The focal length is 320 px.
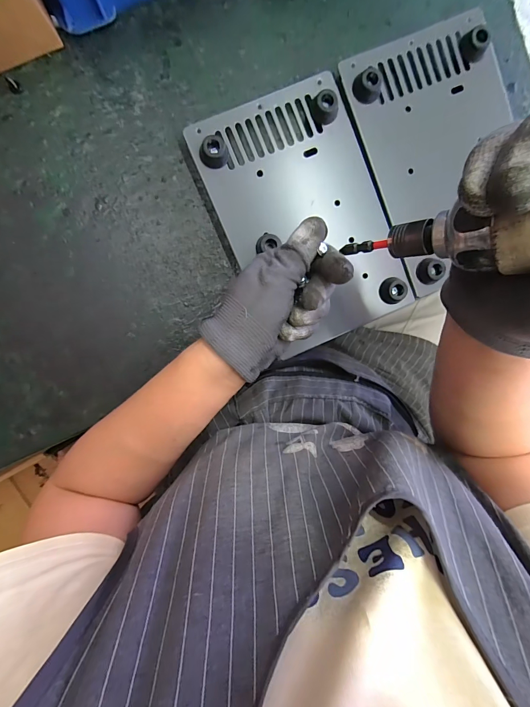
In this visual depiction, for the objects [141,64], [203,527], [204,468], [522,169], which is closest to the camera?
[522,169]

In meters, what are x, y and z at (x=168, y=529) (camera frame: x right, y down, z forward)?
(-0.060, 0.110, 0.201)

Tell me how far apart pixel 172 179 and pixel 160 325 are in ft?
0.46

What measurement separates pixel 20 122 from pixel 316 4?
29.4 centimetres

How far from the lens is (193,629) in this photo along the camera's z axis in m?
0.15

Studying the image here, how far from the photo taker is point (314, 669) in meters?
0.14

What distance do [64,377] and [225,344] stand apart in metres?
0.19

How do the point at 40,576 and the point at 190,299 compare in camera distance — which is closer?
the point at 40,576

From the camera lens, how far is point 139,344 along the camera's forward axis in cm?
31.9

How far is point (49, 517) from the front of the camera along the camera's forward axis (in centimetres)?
24.9

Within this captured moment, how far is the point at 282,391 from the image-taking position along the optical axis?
36.3cm

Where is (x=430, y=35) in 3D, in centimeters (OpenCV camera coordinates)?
(15.4, -29.6, 30.2)

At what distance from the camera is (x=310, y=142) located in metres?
0.30

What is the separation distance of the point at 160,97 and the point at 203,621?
0.40 metres

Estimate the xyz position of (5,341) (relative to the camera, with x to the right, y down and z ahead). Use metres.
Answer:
(-0.247, -0.012, 0.309)

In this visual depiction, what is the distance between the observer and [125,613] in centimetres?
15.7

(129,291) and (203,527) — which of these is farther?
(129,291)

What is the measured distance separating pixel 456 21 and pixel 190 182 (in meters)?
0.29

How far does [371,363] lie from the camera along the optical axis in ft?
1.57

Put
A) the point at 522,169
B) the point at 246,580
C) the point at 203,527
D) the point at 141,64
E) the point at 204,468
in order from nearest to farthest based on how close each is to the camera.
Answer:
the point at 522,169
the point at 246,580
the point at 203,527
the point at 204,468
the point at 141,64

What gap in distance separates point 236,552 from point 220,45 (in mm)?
417

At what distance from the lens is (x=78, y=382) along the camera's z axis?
1.048 ft
